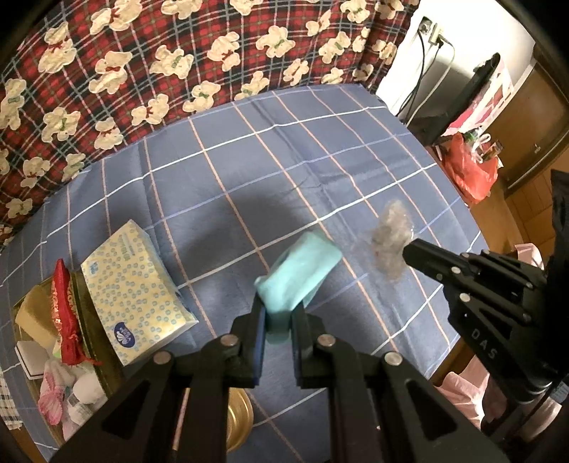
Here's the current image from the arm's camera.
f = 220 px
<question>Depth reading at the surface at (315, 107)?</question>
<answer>Approximately 37.4 centimetres</answer>
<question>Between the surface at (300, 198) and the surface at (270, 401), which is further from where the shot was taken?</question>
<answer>The surface at (300, 198)</answer>
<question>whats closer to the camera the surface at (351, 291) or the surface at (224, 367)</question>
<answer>The surface at (224, 367)</answer>
